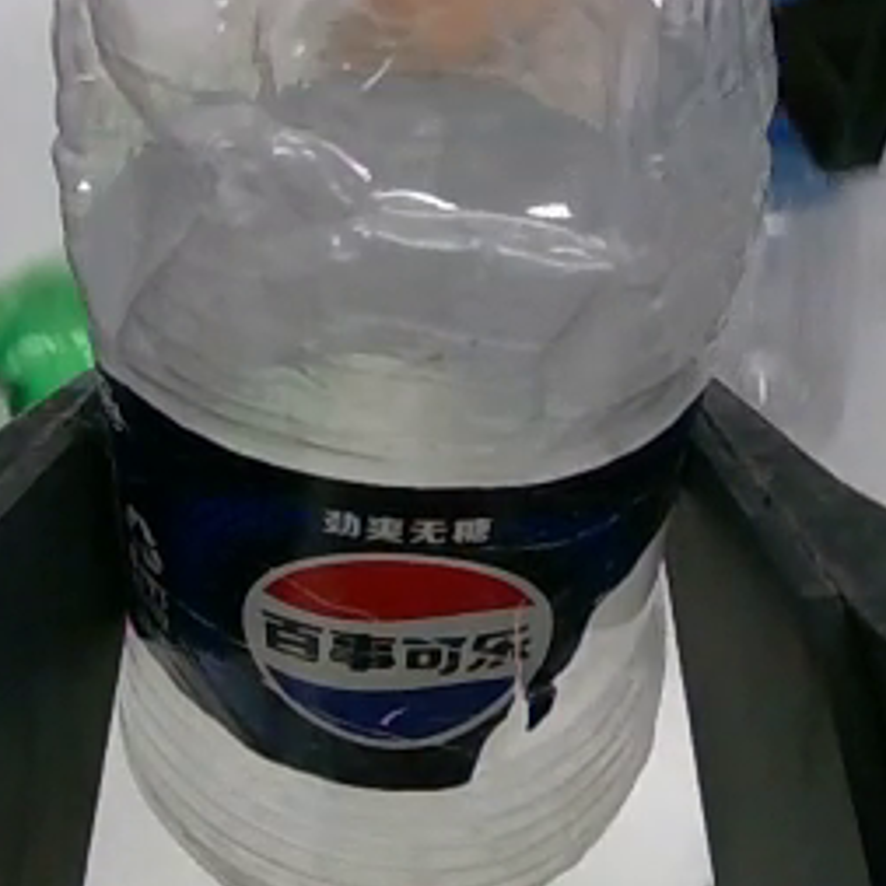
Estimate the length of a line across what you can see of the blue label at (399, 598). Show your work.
Physical size ≈ 4.1 cm
Endpoints: (134, 583), (592, 609)
Size in pixels = √((592 - 134)² + (609 - 583)²) = 459 px
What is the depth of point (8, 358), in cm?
41.9
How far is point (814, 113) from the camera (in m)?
0.410
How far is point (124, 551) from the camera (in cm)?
12.8
